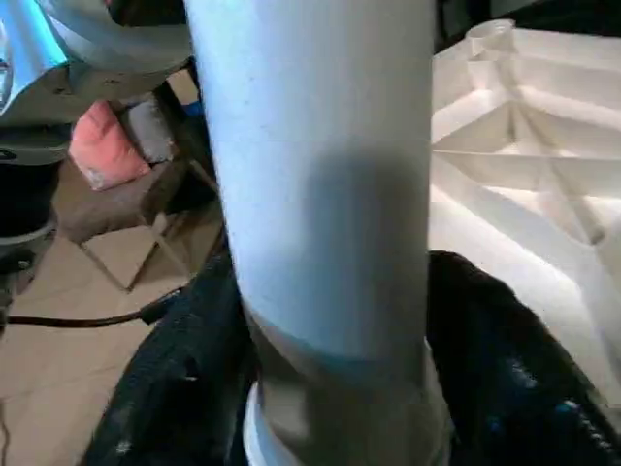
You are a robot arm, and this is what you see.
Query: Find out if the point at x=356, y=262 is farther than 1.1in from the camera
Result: yes
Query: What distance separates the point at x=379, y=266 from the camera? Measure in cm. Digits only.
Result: 6.7
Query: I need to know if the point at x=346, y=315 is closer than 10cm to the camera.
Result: yes
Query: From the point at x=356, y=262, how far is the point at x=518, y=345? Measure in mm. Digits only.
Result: 32
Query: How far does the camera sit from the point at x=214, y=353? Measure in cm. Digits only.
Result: 6.8
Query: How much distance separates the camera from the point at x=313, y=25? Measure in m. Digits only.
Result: 0.053
